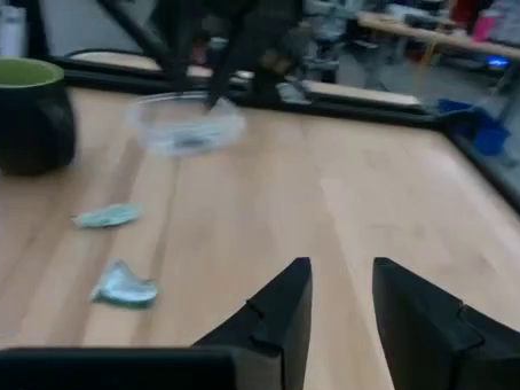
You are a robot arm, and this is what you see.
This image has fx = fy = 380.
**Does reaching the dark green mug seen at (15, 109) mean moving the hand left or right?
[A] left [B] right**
[A] left

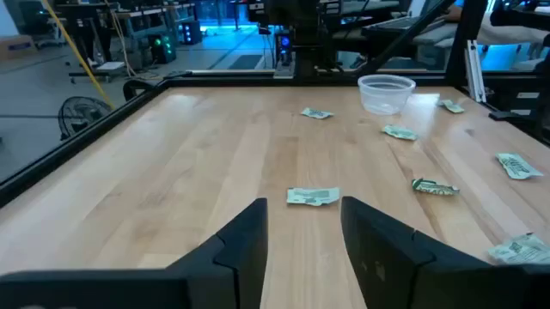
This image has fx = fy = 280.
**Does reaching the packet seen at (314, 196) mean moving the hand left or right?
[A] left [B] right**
[B] right

